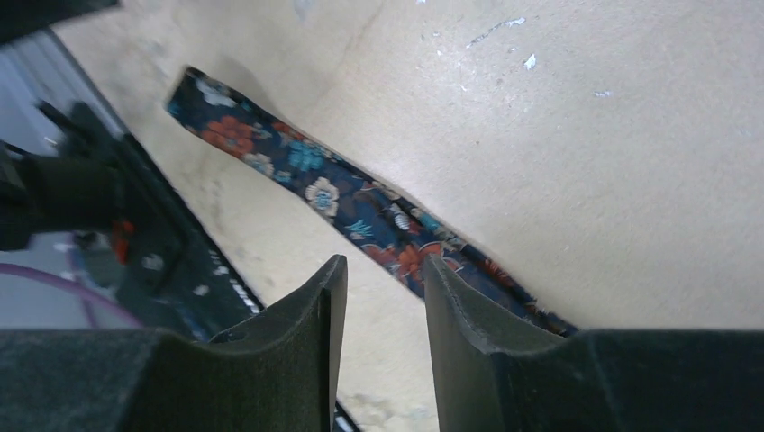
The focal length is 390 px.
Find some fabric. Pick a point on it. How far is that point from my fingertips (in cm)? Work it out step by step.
Where the fingertips would meet: at (385, 262), depth ≈ 15.0 cm
Fabric: at (386, 225), depth ≈ 21.9 cm
Forward = object depth - fingertip depth = 21.9 - 15.0 = 6.9 cm
Right of the fingertips ≈ 0.0 cm
Down from the fingertips ≈ -1.4 cm
Straight-line distance = √(forward² + right² + down²) = √(6.9² + 0.0² + (-1.4)²) = 7.0 cm
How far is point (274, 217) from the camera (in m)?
0.275
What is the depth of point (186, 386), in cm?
3.7
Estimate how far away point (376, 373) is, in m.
0.246
